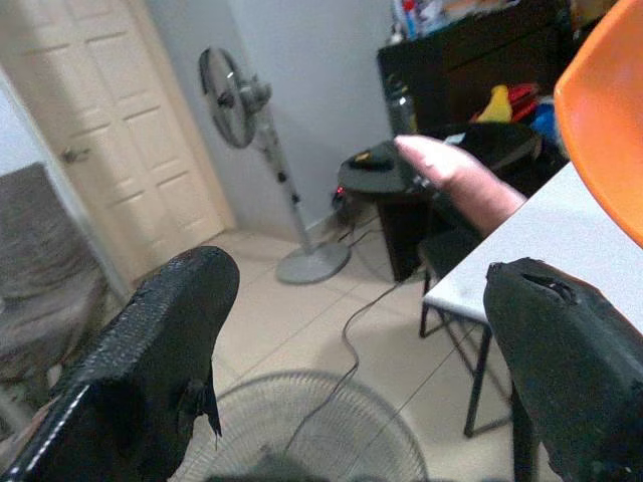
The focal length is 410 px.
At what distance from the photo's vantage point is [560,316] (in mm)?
72

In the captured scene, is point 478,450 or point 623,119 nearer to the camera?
point 623,119

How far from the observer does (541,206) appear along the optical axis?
51.4 centimetres

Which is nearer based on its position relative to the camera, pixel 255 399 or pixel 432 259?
pixel 255 399

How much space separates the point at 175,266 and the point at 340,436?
63.9 cm

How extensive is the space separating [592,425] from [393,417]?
24.59 inches

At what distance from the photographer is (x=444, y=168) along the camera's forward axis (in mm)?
852

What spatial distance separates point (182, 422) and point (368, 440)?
0.640 m

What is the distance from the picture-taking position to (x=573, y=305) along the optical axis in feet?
0.232

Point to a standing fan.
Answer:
(270,144)

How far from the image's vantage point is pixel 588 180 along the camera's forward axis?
0.169m

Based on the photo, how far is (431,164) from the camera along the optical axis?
2.834ft

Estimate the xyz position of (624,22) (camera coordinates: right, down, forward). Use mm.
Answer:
(123, -91, 169)

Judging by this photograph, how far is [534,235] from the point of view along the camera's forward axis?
463 mm

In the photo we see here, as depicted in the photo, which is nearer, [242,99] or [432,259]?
[432,259]

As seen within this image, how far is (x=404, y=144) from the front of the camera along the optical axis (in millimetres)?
933

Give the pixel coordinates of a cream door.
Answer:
(112, 130)

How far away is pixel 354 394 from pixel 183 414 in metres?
0.616

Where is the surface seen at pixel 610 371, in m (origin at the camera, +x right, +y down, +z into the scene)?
(0.042, 0.019, 0.060)
